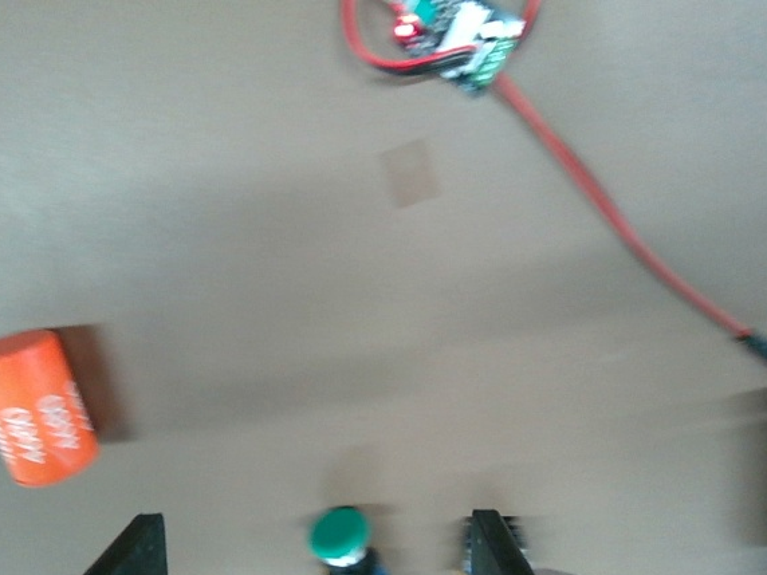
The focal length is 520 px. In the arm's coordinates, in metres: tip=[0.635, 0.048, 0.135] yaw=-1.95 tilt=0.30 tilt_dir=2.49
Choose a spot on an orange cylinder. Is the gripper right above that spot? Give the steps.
Orange cylinder: pixel (18, 374)
Where the gripper would land: (355, 343)
Gap right in the picture ≈ -0.180 m
Gap up in the picture ≈ -0.003 m
Picture right, in the arm's axes = (cos(yaw), sin(yaw)) = (cos(-1.95), sin(-1.95)) = (-0.370, -0.929)
Picture up, in the arm's axes = (-sin(yaw), cos(yaw)) = (0.929, -0.370)
Move = gap right × picture right + gap up × picture up = -0.180 × (-0.370, -0.929) + (-0.003) × (0.929, -0.370) = (0.064, 0.168) m
Goal = tip + move = (0.635, 0.048) + (0.064, 0.168) = (0.699, 0.216) m
Length of the move = √(0.064² + 0.168²) = 0.180 m
Lined up (within 0.02 m)? 0.180 ≥ 0.02, so no
